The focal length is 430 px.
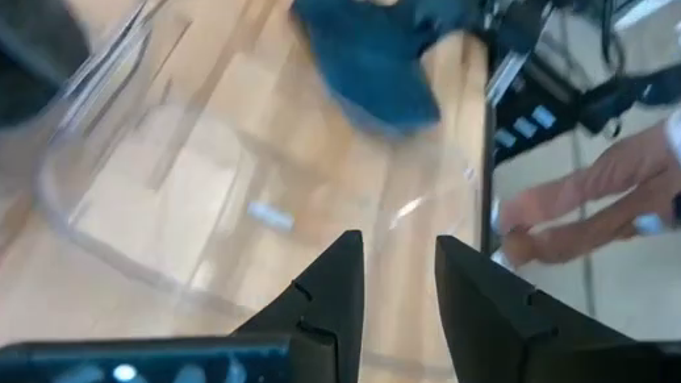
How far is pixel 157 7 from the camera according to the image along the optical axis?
14.24 inches

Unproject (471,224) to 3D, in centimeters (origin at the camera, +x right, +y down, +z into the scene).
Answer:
(15.4, 3.8, 49.1)

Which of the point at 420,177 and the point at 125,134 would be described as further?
the point at 420,177

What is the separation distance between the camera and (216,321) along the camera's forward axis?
0.300m

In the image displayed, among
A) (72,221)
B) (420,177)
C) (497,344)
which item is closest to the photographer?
(497,344)

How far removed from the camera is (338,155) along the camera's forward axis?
415 millimetres

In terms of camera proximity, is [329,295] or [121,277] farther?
[121,277]

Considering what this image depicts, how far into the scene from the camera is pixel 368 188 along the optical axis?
42.2 cm

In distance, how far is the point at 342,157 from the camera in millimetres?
417

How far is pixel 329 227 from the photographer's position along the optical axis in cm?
38.0

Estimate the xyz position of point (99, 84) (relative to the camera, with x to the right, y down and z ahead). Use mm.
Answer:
(-173, -77, 313)

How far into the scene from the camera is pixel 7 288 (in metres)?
0.247

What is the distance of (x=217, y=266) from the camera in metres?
0.314

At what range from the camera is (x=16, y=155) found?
0.271 metres

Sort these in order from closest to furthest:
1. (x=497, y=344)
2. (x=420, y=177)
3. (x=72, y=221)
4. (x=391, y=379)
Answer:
(x=497, y=344) → (x=72, y=221) → (x=391, y=379) → (x=420, y=177)

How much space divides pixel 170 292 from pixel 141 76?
166mm

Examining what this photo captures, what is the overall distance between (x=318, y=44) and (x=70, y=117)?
0.248 meters

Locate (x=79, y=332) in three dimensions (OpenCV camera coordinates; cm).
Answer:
(-15.1, 8.1, 25.7)

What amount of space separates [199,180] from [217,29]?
0.152 metres

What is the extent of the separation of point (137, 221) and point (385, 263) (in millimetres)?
213

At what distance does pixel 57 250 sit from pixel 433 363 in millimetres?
308

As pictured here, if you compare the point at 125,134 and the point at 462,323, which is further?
the point at 125,134

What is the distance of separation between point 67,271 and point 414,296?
10.95 inches
